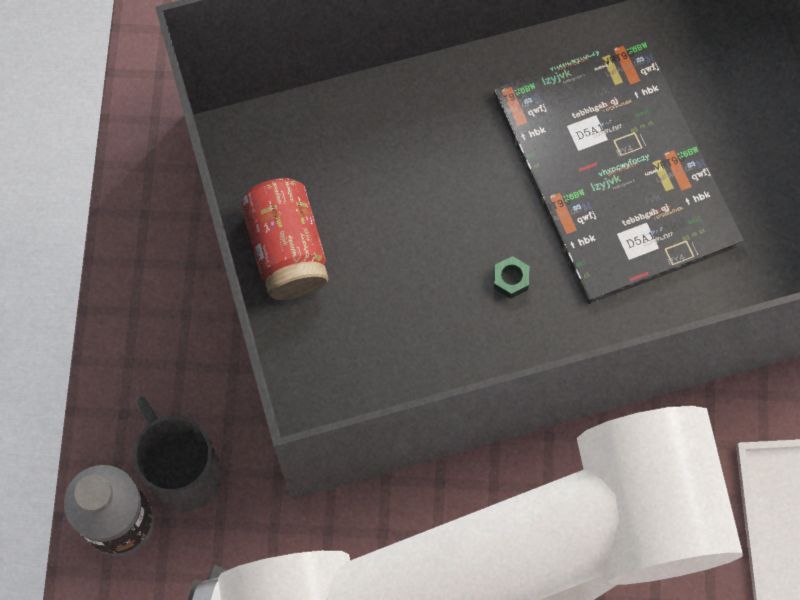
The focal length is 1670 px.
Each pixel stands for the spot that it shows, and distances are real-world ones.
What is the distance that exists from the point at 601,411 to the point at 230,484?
0.35m

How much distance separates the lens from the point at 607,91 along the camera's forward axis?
1.62 metres

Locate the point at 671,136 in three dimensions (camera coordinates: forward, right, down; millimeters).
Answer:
(1608, 262, -158)

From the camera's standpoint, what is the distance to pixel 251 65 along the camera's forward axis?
61.78 inches

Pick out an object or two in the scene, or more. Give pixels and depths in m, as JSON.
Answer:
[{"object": "book", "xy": [617, 168], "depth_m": 1.598}, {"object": "bottle", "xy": [109, 510], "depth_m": 1.400}]

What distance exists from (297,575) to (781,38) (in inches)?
35.20

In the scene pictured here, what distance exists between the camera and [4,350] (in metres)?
2.35

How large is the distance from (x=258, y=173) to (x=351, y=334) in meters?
0.19

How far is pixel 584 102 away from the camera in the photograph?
1.62 metres

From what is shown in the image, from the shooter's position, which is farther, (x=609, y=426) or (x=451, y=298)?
(x=451, y=298)

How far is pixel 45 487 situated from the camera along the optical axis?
90.09 inches

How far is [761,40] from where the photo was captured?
5.432 feet

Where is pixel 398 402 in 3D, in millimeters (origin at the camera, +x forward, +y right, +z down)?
(1544, -1, 95)

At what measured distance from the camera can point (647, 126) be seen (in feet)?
5.29

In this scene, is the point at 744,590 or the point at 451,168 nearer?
the point at 744,590

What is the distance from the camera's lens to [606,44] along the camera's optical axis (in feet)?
5.43

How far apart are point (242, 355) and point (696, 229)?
1.459 ft

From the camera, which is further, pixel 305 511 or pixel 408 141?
pixel 408 141
